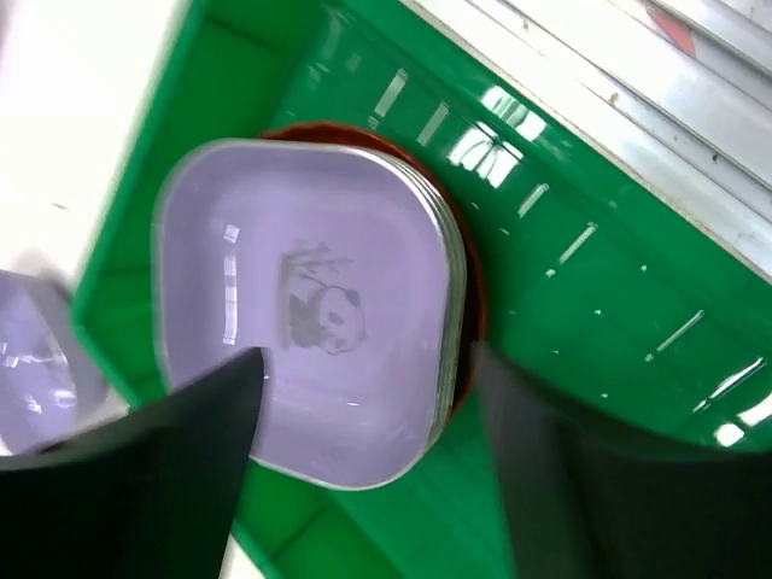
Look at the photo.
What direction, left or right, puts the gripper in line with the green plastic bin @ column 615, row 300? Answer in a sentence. To grasp the green plastic bin, the jaws have to slide right.
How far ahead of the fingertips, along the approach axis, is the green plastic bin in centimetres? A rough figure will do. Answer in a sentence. Measured along the approach axis, the fingertips are short of the green plastic bin by 4 cm.
